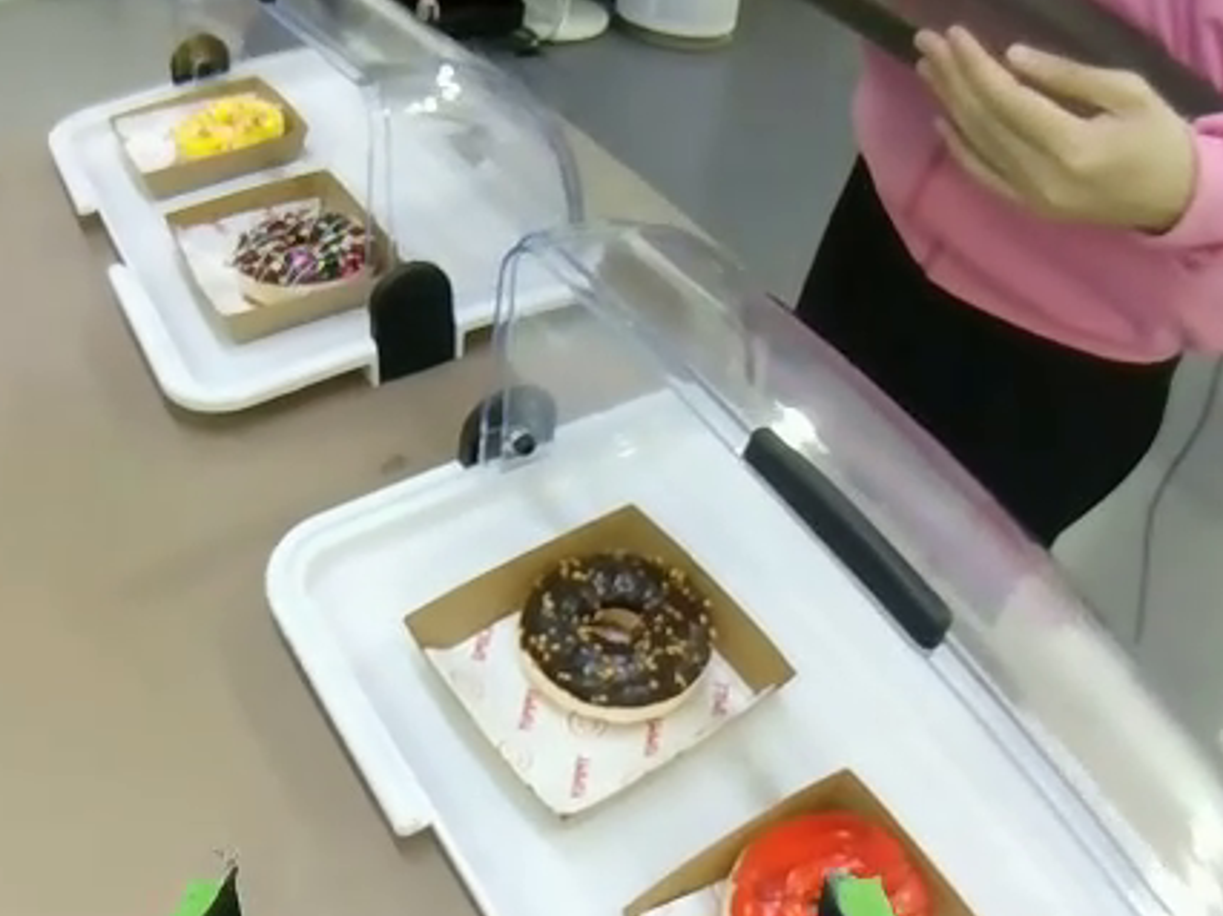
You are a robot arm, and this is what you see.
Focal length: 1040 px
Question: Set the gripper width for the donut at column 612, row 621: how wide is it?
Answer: roughly 0.091 metres

